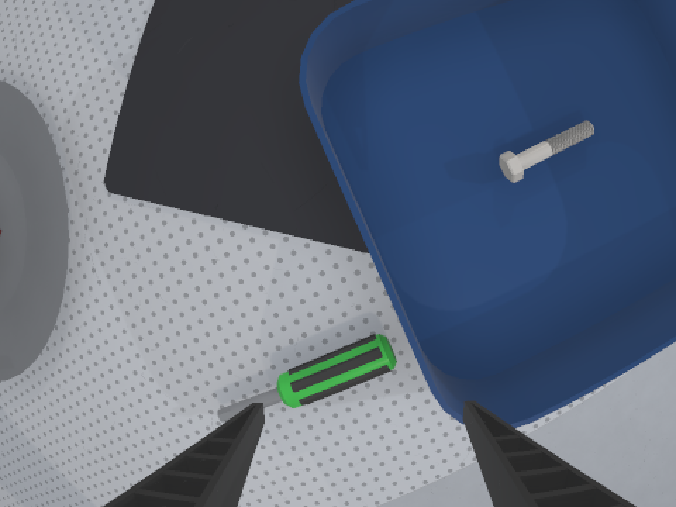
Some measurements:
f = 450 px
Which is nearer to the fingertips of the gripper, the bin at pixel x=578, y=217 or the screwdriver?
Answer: The screwdriver.
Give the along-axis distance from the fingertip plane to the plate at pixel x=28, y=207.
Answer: 0.123 metres.
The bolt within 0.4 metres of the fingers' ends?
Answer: Yes.
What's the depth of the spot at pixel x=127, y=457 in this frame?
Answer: 0.273 metres.
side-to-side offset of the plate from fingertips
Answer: Left: 0.236 metres.
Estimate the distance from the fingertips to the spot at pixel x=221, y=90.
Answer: 0.206 metres.
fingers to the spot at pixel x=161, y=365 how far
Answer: 0.185 metres.
